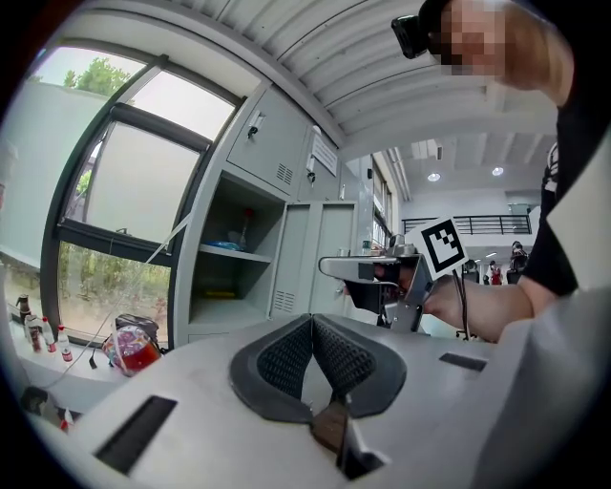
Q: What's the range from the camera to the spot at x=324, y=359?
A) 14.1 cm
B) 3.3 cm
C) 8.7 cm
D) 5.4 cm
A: C
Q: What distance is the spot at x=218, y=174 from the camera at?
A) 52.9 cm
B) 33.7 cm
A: B
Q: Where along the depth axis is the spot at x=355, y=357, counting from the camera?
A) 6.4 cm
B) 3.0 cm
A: A
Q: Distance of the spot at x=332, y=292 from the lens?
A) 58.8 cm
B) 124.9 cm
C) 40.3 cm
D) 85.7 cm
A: C
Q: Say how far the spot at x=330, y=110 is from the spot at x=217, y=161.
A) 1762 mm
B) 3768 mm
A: A
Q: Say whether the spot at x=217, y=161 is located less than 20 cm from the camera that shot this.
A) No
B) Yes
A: A
